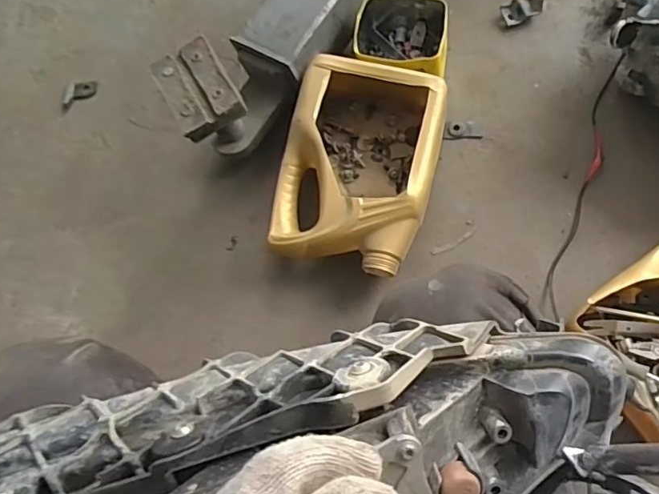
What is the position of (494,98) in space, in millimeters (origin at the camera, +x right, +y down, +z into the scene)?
(263, -234, 813)

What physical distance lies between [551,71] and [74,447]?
0.79 m

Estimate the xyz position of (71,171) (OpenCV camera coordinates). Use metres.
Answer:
(-0.385, -0.119, 0.926)

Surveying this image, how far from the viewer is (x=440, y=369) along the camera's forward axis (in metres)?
0.27

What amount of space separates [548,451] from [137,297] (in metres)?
0.68

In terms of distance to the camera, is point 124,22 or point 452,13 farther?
point 124,22

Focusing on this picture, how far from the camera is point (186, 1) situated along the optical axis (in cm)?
99.2

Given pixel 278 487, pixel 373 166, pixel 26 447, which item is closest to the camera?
pixel 278 487

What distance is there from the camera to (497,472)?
0.26 m

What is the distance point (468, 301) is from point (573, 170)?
0.51m

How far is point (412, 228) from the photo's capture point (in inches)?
28.04

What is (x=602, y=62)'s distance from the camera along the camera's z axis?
788mm

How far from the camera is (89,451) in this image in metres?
0.29

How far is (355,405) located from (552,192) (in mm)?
613

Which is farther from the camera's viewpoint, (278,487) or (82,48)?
(82,48)

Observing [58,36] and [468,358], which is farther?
[58,36]

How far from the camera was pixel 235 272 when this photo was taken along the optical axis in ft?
2.64

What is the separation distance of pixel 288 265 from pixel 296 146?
0.17 meters

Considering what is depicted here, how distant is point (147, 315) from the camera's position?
812 mm

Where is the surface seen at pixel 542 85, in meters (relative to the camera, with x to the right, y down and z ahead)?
(0.340, -0.257, 0.804)

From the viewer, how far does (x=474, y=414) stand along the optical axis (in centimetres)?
26.1

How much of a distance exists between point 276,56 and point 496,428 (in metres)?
0.65

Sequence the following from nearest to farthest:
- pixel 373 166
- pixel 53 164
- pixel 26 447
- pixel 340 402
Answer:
pixel 340 402, pixel 26 447, pixel 373 166, pixel 53 164
